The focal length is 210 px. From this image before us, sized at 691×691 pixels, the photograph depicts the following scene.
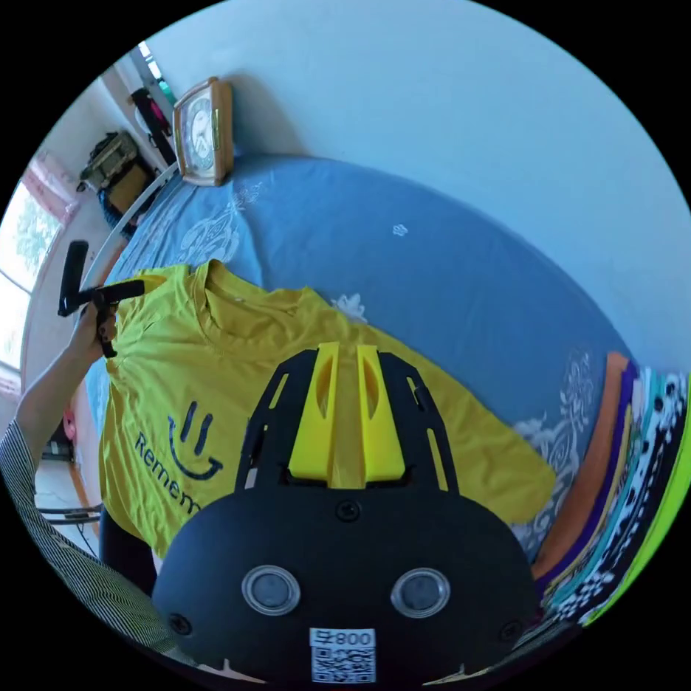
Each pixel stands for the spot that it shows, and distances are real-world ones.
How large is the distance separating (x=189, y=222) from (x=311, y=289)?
0.678m

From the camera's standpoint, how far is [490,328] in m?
0.334

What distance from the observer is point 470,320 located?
0.343 meters

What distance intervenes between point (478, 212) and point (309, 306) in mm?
478

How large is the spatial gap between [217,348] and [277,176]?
0.594 metres

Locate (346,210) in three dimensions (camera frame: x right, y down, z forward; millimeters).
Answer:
(2, -333, 449)

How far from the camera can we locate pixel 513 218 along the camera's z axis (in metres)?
0.377

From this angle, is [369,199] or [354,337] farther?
[369,199]

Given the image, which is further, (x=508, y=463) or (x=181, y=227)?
(x=181, y=227)

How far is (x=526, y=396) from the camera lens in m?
0.293

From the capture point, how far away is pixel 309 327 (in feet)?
1.232

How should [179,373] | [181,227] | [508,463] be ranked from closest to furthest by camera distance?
[508,463]
[179,373]
[181,227]

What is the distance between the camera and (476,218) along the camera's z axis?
393mm

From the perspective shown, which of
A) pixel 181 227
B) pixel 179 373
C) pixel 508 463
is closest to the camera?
pixel 508 463

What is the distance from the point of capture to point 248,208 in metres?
0.518

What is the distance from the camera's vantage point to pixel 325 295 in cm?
39.4

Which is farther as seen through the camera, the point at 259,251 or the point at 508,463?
the point at 259,251

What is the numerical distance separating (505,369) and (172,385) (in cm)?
72.8

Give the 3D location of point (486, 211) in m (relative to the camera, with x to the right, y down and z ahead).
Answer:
(0.359, -0.347, 0.394)

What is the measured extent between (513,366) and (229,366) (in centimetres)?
55.7

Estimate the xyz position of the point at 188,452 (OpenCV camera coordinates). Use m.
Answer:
(-0.357, 0.239, 0.351)

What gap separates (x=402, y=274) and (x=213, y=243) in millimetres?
551

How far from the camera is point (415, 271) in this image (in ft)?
1.249
